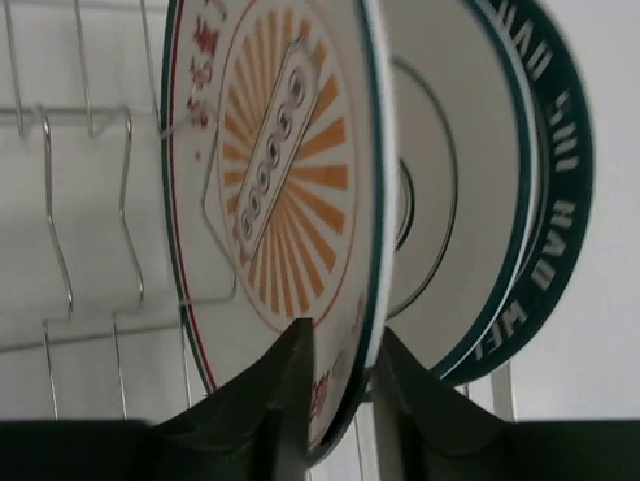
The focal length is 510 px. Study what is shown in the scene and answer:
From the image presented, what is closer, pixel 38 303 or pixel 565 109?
pixel 565 109

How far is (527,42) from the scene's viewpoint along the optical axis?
0.176 meters

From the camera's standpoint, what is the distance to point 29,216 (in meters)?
0.269

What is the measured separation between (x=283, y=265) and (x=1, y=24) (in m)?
0.222

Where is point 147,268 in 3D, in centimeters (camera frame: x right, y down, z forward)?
(-9.4, 1.6, 28.5)

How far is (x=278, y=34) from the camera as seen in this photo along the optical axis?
0.154 meters

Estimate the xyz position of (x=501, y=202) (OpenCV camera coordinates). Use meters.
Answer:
(0.062, -0.013, 0.171)

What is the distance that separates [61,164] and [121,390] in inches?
4.87

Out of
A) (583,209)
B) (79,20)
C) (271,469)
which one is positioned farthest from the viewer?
(79,20)

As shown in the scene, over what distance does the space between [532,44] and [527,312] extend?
9.3 centimetres

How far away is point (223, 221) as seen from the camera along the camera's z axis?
0.683 feet

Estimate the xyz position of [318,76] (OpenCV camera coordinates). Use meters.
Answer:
(0.000, -0.043, 0.137)

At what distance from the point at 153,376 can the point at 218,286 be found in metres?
0.097

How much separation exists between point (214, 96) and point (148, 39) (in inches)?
4.81

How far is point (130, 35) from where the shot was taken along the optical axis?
0.294 metres

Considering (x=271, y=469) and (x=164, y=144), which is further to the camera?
(x=164, y=144)

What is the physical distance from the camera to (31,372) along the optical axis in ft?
0.862

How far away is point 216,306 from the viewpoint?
0.219 m

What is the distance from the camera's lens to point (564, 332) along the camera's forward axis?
370 millimetres

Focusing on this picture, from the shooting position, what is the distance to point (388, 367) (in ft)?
0.348

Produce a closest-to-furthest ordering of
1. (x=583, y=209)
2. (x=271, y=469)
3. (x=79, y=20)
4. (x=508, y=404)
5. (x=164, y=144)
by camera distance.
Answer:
(x=271, y=469) → (x=583, y=209) → (x=164, y=144) → (x=79, y=20) → (x=508, y=404)

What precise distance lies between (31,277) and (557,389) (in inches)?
13.75

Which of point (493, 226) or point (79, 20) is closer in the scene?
point (493, 226)
